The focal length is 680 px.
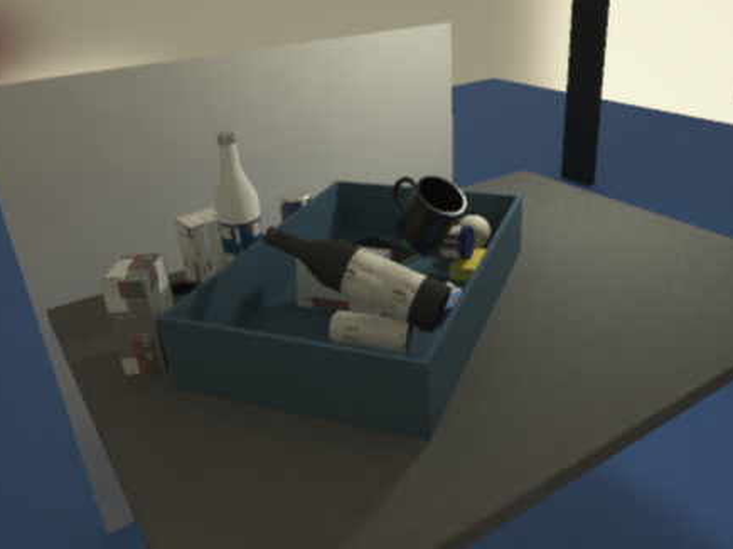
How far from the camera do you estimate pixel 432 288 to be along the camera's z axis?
0.983m

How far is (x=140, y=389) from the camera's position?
101.8cm

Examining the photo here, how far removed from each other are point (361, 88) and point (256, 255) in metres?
0.820

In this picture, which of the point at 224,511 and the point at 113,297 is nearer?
the point at 224,511

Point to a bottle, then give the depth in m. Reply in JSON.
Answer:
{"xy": [235, 202], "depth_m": 1.165}

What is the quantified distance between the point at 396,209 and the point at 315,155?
0.488 meters

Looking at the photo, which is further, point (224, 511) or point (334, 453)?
point (334, 453)

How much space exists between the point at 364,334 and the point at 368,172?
0.972 m

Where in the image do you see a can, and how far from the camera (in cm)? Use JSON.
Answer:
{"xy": [373, 332], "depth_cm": 103.1}

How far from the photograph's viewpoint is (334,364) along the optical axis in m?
0.873

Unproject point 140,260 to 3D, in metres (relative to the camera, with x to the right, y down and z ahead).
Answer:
(-0.345, -0.022, 1.047)

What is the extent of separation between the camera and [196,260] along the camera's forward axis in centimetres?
126.6

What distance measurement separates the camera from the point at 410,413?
0.860 metres

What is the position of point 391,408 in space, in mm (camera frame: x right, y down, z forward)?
(33, 172, 868)

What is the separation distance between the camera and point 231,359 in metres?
0.942

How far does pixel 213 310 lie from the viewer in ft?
3.516

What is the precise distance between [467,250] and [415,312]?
0.942 feet

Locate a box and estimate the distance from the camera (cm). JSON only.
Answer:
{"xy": [139, 310], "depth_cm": 100.5}

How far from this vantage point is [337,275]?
101.1 centimetres
